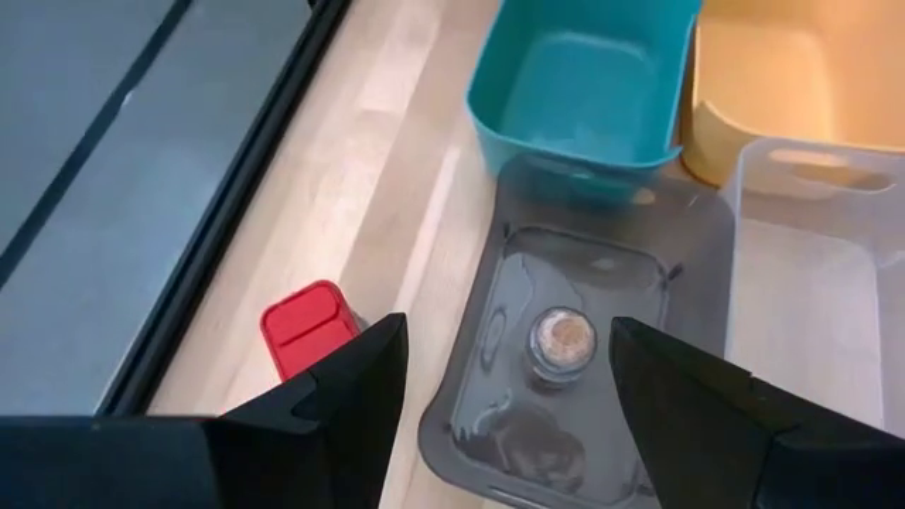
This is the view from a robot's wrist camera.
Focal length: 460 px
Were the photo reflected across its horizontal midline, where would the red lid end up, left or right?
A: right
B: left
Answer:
B
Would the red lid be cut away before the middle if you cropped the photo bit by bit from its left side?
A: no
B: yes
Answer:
B
